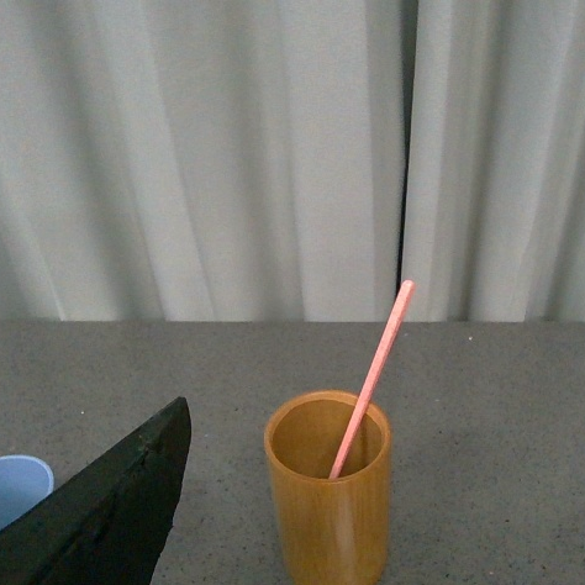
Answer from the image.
Question: For the TCP to reach the blue cup, what translation is needed in the TCP frame?
A: left by 234 mm / up by 197 mm / forward by 140 mm B: left by 234 mm / down by 197 mm / forward by 140 mm C: right by 234 mm / up by 197 mm / forward by 140 mm D: right by 234 mm / down by 197 mm / forward by 140 mm
Answer: B

